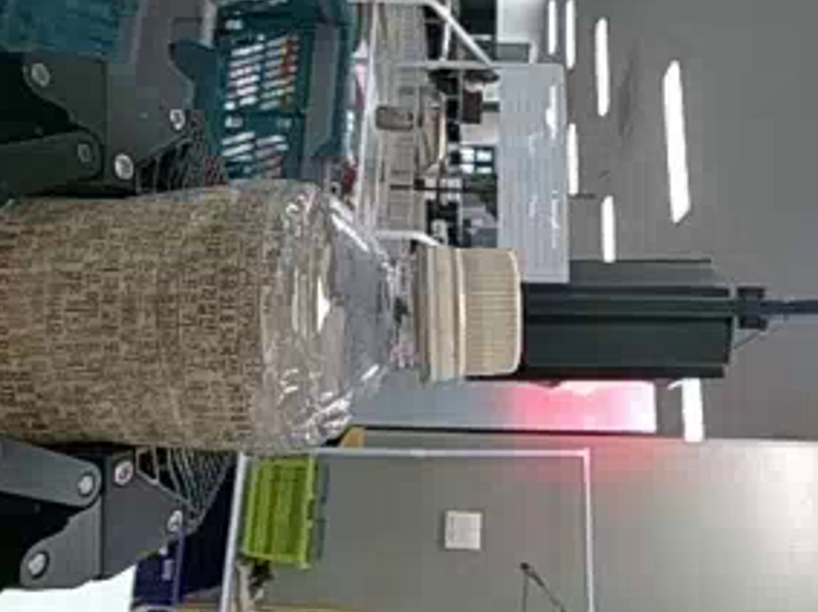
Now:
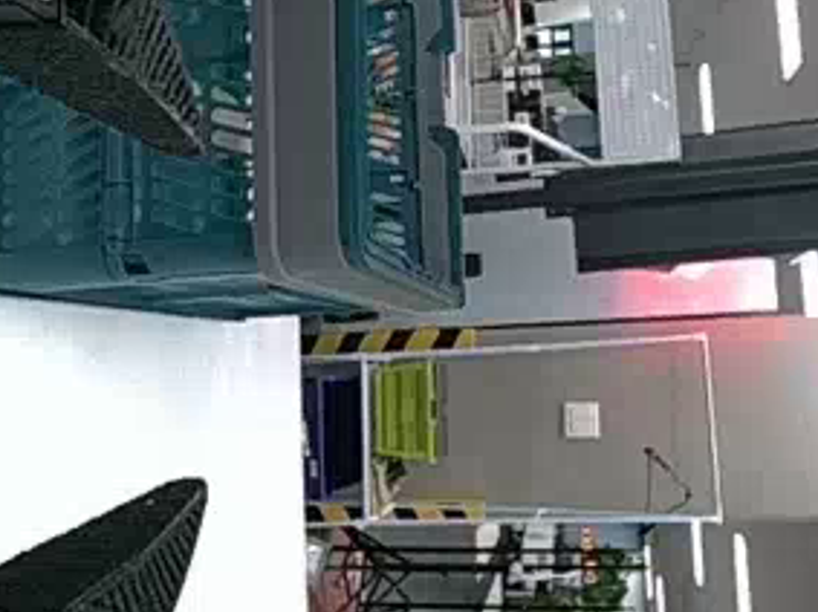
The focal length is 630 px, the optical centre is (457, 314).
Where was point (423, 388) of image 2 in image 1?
[302, 485]
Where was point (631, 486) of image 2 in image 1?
[506, 603]
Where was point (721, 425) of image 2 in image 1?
[598, 544]
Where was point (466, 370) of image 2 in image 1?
[350, 471]
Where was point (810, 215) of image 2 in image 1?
[682, 345]
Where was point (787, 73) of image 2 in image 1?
[676, 216]
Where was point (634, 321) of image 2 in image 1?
[524, 433]
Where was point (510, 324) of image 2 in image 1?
[399, 426]
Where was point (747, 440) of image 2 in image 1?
[621, 560]
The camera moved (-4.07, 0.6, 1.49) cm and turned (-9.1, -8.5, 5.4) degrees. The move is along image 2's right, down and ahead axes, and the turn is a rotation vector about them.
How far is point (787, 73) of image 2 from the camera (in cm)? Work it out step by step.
Same point in image 1: (676, 216)
Lens distortion: small
Without the rotation = (676, 216) rotated by (9.1, 8.5, -5.4) degrees = (783, 72)
Disparity in x = 783 - 787 = -4 px, too small to triangulate
Depth ≈ 425.0 cm
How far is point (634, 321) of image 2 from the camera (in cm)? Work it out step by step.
Same point in image 1: (524, 433)
Lens distortion: small
Without the rotation = (524, 433) rotated by (9.1, 8.5, -5.4) degrees = (625, 322)
Disparity in x = 625 - 634 = -9 px, too small to triangulate
Depth ≈ 229.4 cm
